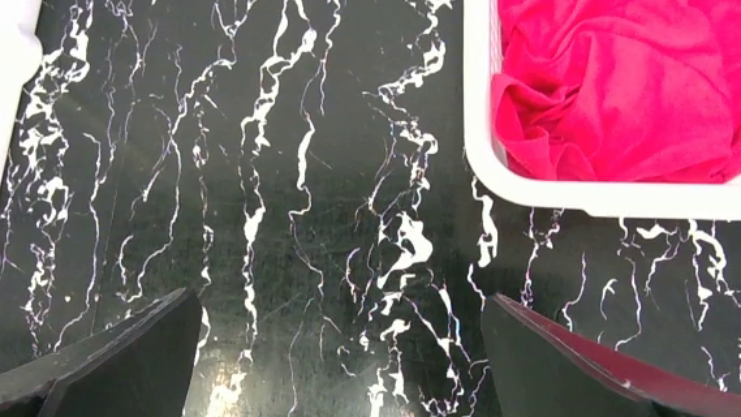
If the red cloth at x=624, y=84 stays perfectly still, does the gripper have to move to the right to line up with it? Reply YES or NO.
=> YES.
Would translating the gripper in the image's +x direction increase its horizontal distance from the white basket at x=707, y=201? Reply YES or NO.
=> NO.
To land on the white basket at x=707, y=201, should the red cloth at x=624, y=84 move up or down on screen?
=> Down.
